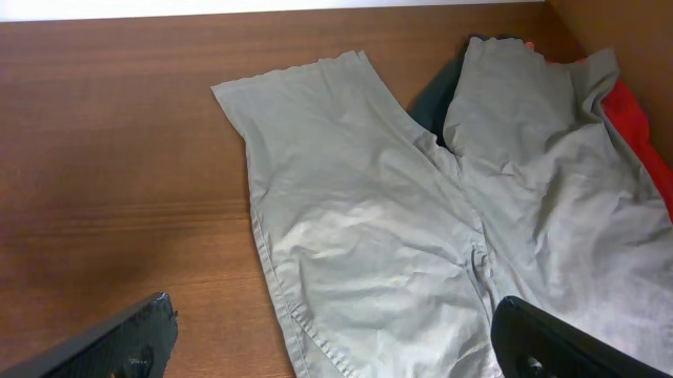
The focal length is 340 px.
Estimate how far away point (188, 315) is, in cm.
35.9
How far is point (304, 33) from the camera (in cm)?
60.6
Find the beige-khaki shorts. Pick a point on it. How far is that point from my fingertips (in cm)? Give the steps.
Where the fingertips would meet: pixel (332, 312), depth ≈ 9.5 cm
Beige-khaki shorts: pixel (422, 219), depth ≈ 39.5 cm
Forward = object depth − fingertip depth = 39.5 − 9.5 = 30.0 cm
Right of the fingertips ≈ 10.3 cm
Down from the fingertips ≈ 0.3 cm
Total distance = √(forward² + right² + down²) = √(30.0² + 10.3² + 0.3²) = 31.7 cm
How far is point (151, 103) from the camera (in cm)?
50.8
